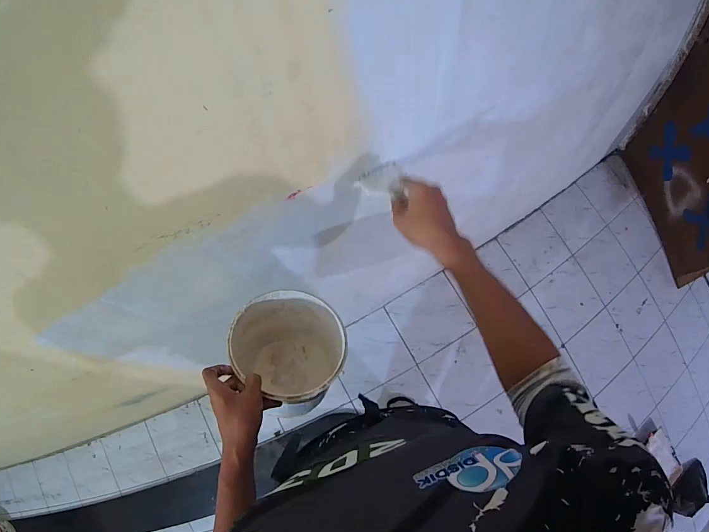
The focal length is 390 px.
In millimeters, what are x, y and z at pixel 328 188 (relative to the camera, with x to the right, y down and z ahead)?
(-42, -125, 622)

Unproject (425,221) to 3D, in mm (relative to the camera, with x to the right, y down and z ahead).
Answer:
(93, -56, 497)

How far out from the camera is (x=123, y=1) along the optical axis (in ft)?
0.675

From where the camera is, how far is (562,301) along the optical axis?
157.2cm

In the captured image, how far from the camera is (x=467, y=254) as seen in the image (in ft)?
1.598

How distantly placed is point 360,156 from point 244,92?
255 mm

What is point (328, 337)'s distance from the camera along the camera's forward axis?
0.777m

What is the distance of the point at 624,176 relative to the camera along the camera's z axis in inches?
70.05

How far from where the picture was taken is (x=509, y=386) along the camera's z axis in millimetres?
445

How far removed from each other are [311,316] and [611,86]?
1.124m

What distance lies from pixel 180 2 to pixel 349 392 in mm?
1467

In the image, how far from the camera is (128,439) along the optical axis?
5.029 feet

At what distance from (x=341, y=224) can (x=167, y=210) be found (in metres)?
0.379

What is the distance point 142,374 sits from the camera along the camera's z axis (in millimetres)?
990

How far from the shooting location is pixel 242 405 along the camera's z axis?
18.66 inches

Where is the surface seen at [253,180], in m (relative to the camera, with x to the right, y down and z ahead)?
(-0.137, -0.116, 0.507)
